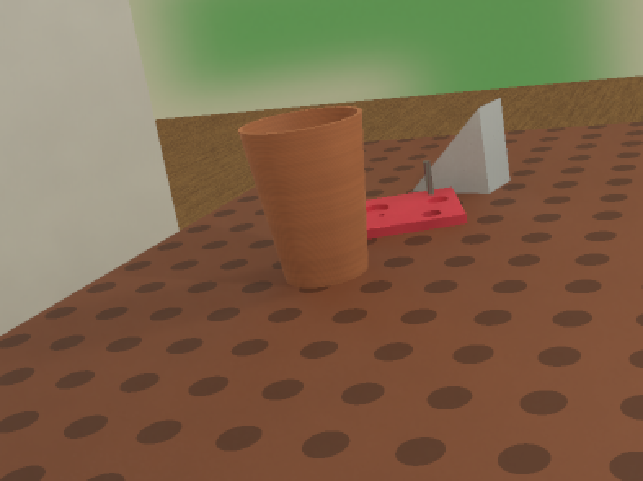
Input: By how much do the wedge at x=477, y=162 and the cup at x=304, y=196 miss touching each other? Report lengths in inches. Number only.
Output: 6
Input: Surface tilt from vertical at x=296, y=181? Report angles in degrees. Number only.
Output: 7
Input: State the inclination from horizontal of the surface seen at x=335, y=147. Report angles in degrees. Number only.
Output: 83
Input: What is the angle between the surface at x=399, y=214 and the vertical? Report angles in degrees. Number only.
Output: 90
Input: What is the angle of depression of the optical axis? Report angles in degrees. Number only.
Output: 17
